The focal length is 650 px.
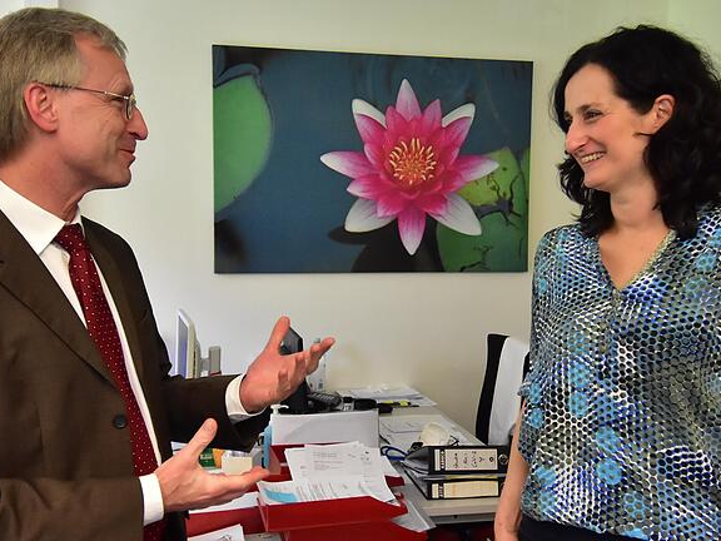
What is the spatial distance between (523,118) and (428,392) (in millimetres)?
1433

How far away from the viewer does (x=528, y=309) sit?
131 inches

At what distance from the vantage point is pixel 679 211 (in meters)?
1.24

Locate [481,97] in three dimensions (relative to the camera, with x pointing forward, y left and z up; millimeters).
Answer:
(3164, -585, 842)

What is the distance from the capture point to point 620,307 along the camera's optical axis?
120 centimetres

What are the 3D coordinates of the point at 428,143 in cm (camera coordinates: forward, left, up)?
(312, -33, 61)

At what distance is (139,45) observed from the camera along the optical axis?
110 inches

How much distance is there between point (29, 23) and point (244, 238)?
1.90 metres

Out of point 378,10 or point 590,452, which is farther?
point 378,10

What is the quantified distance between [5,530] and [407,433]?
1.82 metres

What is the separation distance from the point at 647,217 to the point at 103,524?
1107 millimetres

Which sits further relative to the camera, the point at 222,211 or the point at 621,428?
the point at 222,211

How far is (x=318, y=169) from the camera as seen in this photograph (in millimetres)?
2998

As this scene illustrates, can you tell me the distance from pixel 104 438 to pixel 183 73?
2217 mm

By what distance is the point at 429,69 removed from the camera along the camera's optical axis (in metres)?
3.10

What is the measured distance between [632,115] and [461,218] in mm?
1911

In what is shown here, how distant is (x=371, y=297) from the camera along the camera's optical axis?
3.12 metres

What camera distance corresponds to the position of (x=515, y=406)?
2566mm

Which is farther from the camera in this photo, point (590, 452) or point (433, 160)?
point (433, 160)

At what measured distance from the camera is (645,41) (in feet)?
4.22

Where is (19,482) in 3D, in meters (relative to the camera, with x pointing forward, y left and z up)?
(0.88, 0.48, -0.30)
